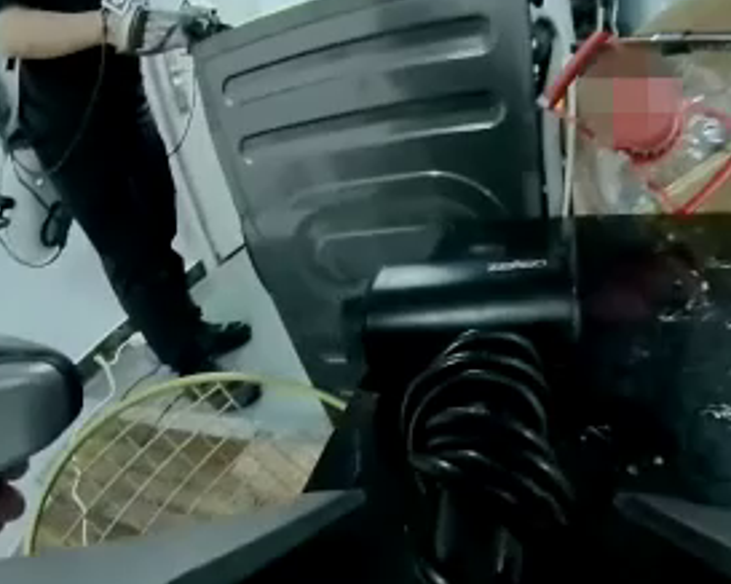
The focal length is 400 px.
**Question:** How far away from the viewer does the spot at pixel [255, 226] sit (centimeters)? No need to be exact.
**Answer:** 72 centimeters

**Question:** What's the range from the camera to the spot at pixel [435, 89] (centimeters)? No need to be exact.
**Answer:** 49 centimeters

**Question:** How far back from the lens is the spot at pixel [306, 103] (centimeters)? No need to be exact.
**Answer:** 56 centimeters

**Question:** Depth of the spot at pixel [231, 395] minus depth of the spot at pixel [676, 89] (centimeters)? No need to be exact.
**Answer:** 90 centimeters

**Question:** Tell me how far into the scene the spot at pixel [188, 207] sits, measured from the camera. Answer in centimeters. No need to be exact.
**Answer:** 223 centimeters

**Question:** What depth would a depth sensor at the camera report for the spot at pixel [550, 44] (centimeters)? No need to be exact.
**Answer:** 45 centimeters

